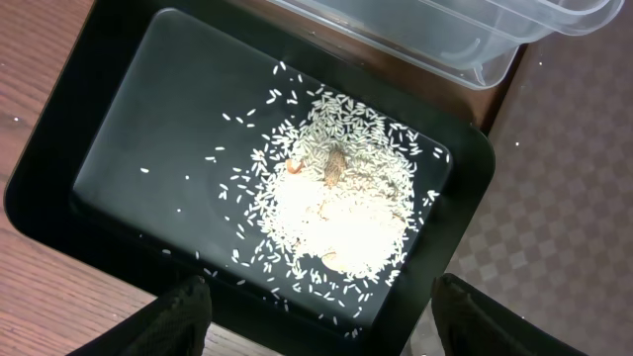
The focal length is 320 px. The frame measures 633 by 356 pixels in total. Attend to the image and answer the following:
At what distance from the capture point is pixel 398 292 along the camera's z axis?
241mm

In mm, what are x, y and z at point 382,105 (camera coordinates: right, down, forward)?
(45, -52, 228)

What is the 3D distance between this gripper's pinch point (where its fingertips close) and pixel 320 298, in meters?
0.160

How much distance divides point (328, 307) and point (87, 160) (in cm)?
21.0

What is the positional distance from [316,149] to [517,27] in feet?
0.456

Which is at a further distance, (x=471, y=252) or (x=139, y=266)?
(x=471, y=252)

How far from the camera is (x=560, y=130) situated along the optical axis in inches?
9.62

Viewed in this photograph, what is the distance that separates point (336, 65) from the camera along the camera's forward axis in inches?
8.18

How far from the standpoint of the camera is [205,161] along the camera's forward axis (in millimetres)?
237

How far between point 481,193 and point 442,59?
0.101 m

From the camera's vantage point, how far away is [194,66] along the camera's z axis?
0.234 m

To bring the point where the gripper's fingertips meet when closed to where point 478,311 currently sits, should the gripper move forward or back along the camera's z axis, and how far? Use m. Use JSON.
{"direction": "back", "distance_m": 0.029}

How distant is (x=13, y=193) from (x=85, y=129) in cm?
5.8

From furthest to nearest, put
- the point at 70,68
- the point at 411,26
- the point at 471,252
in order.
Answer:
the point at 471,252 → the point at 411,26 → the point at 70,68

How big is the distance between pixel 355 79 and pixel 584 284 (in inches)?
9.47

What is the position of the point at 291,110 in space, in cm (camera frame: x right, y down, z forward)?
(-2.0, -5.0, 23.7)

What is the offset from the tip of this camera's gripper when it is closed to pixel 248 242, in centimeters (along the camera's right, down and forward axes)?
(-5.1, 1.4, 14.5)

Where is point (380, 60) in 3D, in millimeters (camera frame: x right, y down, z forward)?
(46, -88, 239)

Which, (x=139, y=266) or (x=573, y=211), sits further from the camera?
(x=573, y=211)

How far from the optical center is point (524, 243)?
0.248 metres

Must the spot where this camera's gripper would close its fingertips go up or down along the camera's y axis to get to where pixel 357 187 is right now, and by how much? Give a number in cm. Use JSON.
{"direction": "up", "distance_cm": 2.7}

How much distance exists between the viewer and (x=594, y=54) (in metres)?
0.242

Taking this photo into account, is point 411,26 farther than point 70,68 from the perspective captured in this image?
Yes

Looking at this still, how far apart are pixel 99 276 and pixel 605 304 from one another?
39.4cm

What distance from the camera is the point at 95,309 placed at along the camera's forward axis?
24.1cm

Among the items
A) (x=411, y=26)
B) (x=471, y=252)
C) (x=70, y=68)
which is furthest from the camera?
(x=471, y=252)

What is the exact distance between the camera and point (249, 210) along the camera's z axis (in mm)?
239
